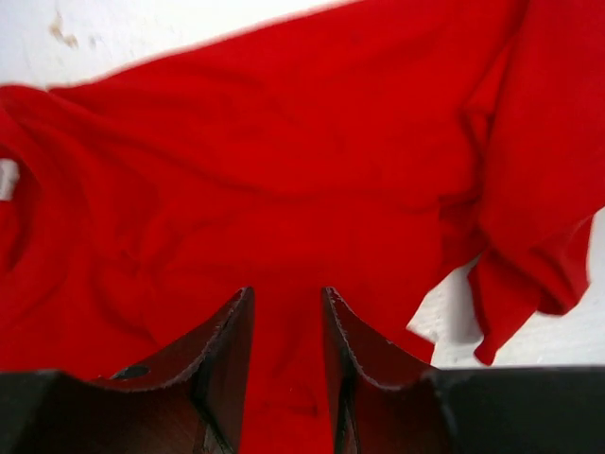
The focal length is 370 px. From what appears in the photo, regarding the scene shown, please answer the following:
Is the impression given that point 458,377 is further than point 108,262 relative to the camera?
No

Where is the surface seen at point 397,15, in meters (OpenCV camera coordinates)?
(0.057, -0.137, 0.233)

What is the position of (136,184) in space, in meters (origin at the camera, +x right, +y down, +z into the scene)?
(-0.113, -0.030, 0.240)

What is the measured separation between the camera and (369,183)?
233 millimetres

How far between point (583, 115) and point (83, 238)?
11.95 inches

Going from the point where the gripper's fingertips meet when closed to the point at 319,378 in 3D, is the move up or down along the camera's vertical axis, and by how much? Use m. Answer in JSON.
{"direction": "down", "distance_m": 0.068}

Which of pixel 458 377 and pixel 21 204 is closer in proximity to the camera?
pixel 458 377

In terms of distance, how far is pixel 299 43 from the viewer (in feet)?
0.78

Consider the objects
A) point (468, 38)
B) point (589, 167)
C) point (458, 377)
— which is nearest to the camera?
point (458, 377)

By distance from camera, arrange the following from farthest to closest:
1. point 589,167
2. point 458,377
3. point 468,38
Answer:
point 468,38, point 589,167, point 458,377

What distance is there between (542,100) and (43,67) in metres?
0.31

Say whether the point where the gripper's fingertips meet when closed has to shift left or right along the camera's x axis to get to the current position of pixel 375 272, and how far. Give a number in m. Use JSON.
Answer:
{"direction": "right", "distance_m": 0.050}

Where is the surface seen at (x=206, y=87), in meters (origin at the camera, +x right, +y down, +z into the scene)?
(-0.067, -0.093, 0.239)

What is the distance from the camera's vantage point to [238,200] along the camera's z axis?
0.766 ft

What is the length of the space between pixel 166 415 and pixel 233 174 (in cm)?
19.7

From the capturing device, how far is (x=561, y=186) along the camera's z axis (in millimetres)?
191

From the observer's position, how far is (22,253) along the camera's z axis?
0.795 ft

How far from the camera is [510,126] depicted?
0.20 meters

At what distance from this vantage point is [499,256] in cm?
21.6

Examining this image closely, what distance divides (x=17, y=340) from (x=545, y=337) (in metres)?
0.34

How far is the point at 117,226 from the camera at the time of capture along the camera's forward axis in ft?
0.79

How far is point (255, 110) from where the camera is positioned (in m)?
0.24

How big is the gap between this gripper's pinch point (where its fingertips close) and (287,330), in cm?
8.6

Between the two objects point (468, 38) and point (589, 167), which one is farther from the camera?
point (468, 38)

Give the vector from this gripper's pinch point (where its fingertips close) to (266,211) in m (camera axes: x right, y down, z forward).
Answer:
(-0.019, -0.036, 0.084)

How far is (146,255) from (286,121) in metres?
0.13

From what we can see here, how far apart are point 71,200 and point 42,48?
0.11 m
